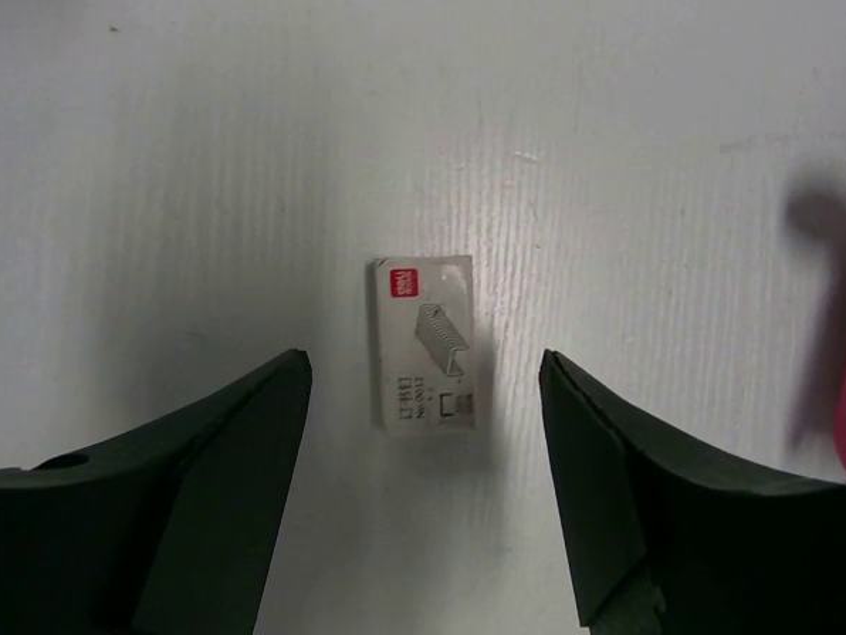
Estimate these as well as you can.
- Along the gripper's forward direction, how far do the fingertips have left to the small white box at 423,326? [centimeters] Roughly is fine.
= 2
